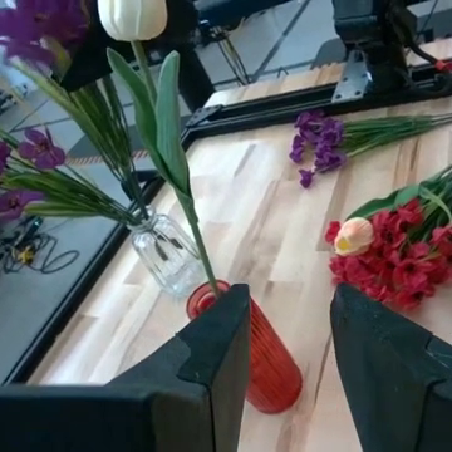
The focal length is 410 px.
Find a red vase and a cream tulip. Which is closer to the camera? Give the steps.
Red vase: at (274, 378), depth ≈ 31.5 cm
Cream tulip: at (146, 23), depth ≈ 18.7 cm
Depths: 18.7 < 31.5
Answer: cream tulip
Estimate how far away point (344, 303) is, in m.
0.092
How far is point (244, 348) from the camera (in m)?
0.086
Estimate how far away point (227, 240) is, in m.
0.528
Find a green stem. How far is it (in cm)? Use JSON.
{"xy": [138, 48], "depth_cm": 19.7}
